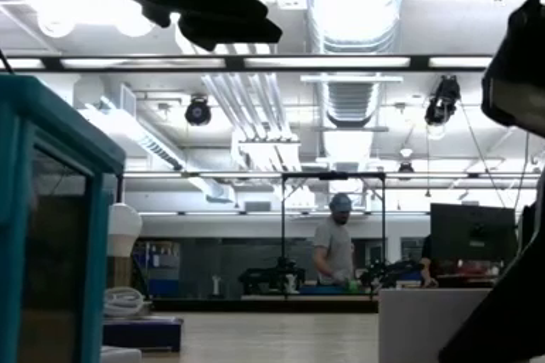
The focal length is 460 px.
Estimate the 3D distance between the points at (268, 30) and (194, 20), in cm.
6.7
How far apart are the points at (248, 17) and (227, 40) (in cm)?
7.2
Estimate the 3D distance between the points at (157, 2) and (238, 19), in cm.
5.2
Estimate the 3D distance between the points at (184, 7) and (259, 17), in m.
0.050
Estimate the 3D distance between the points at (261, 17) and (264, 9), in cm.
0.6
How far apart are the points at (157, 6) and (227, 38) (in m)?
0.076
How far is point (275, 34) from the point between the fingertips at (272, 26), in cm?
2.5
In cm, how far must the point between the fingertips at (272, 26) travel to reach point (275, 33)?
2.5
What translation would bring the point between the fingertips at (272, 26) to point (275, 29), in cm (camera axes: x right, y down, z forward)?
-0.1, -0.9, 2.4
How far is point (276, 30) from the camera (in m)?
0.371
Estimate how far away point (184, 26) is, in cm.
39.7
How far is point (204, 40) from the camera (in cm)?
39.1
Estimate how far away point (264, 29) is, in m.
0.372
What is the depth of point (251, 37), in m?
0.375
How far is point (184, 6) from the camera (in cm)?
30.9
